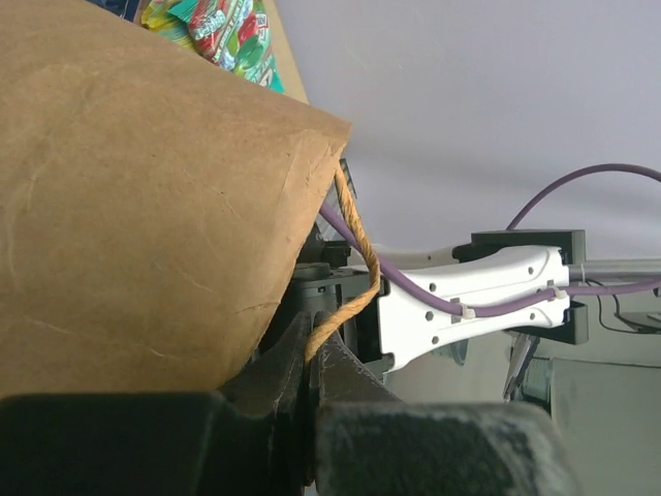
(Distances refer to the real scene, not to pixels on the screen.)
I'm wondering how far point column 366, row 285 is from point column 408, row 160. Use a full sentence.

The estimated distance from point column 366, row 285 to point column 408, row 160 is 64.3 cm.

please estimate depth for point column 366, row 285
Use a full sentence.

In camera coordinates, point column 366, row 285 has a depth of 22.7 cm.

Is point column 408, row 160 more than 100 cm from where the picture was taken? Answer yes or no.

no

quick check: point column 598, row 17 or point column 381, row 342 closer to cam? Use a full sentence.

For point column 598, row 17 versus point column 381, row 342, closer to the camera is point column 381, row 342.

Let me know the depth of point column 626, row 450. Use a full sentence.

Relative to the camera, point column 626, row 450 sits at a depth of 244.3 cm.

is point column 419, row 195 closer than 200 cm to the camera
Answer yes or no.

yes

